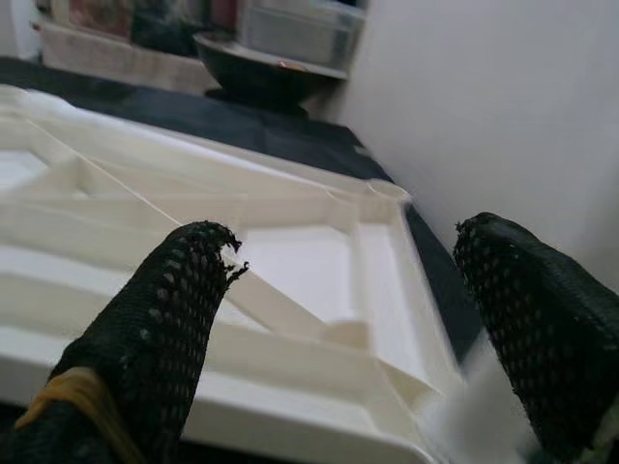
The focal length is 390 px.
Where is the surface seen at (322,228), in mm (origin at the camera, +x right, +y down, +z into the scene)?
(14, 3, 409)

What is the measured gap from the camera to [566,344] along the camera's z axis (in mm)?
63

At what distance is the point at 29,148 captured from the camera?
36.8cm

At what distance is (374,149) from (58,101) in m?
0.519

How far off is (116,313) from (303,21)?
0.909 metres

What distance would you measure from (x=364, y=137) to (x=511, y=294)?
0.746 meters

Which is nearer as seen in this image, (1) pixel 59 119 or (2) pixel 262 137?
(1) pixel 59 119

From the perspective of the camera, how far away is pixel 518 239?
8.0cm

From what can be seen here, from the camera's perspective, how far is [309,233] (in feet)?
1.286

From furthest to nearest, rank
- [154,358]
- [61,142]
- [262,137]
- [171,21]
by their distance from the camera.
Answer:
[171,21], [262,137], [61,142], [154,358]

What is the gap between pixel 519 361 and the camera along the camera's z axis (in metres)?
0.075

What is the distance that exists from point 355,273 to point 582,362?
0.288m

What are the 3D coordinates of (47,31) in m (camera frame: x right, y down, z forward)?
(-0.689, -0.510, 1.018)

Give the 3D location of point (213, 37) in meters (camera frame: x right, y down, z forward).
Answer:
(-0.242, -0.474, 0.974)

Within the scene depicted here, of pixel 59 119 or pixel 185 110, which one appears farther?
pixel 185 110

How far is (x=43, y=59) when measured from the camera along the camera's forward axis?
41.28 inches

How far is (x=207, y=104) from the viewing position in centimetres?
77.9

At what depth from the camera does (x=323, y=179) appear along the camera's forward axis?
16.95 inches

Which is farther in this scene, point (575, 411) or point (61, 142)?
point (61, 142)

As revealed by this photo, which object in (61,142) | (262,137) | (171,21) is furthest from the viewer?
(171,21)

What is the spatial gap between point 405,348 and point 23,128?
397mm

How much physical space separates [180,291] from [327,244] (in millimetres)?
315

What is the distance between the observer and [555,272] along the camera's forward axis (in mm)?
69
